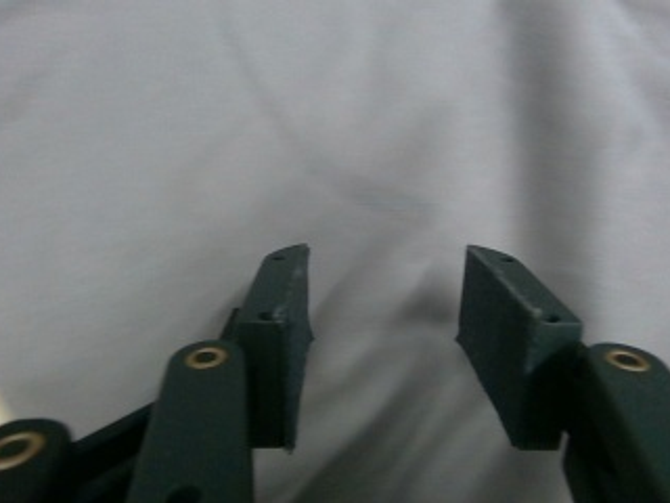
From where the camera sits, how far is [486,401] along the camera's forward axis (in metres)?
0.115

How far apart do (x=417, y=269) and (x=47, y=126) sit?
117mm

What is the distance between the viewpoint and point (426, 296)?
0.124 meters

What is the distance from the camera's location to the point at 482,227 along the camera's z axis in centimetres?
13.2

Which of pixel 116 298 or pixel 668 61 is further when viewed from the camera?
pixel 668 61

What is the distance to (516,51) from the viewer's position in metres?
0.155

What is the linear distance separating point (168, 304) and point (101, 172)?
0.149ft

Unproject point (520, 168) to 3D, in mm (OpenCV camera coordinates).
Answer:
(58, -26, 139)

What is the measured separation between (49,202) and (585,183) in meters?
0.158

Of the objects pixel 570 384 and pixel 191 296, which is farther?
pixel 191 296

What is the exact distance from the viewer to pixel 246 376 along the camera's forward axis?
65 millimetres

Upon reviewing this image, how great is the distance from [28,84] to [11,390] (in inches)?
3.61

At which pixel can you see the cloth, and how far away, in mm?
(323, 126), 141 mm

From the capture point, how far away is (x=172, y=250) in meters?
0.126

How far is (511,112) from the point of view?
0.146 meters

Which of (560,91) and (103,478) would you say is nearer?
(103,478)

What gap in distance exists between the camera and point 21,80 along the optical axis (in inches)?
5.60

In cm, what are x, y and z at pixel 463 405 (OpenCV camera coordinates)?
(3.3, 3.9, 11.5)
